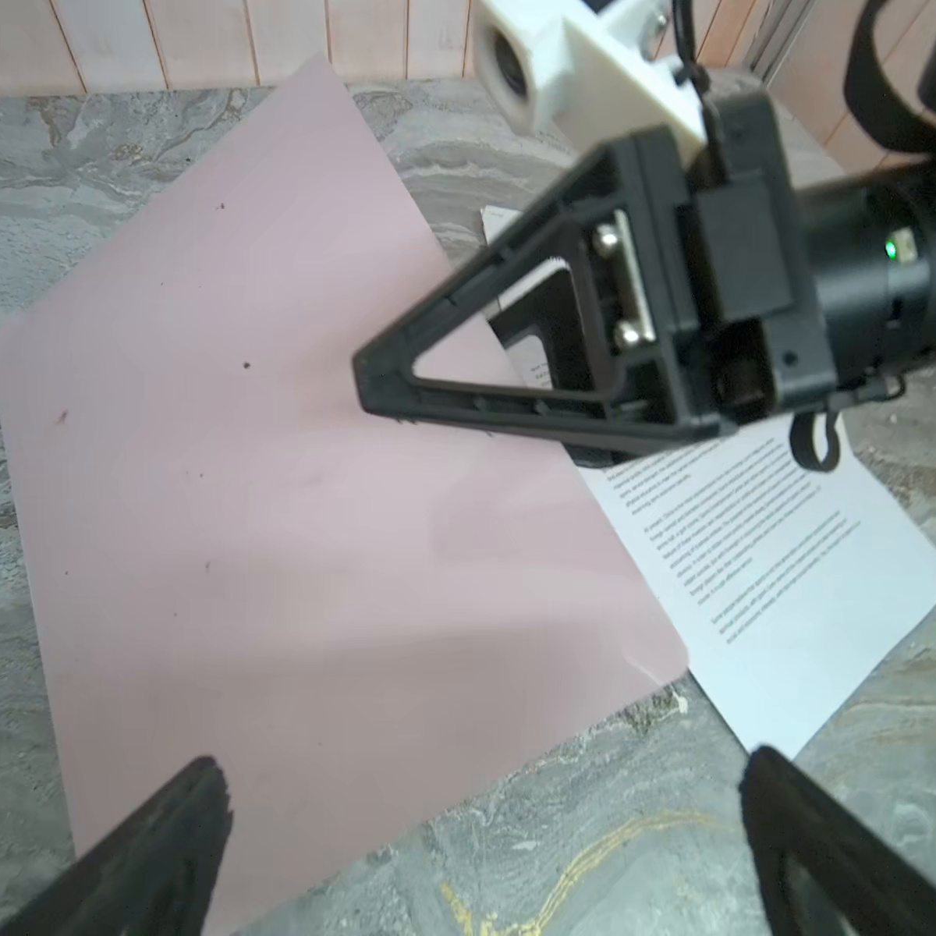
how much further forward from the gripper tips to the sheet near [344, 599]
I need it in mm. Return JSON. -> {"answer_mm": 73}
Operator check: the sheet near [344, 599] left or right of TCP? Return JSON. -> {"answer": "left"}
